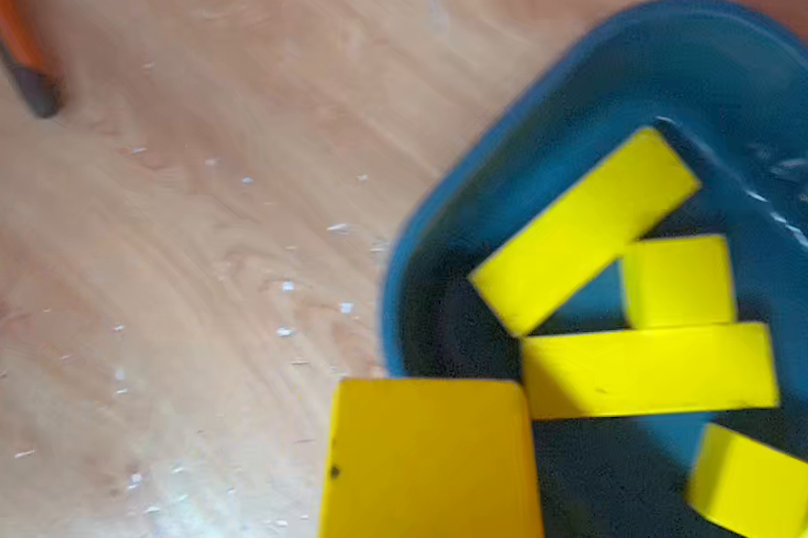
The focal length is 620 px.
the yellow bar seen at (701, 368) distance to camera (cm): 22
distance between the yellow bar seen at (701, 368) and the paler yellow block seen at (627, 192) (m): 0.07
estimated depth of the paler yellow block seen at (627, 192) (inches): 9
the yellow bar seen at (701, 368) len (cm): 9
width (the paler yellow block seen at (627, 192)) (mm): 31
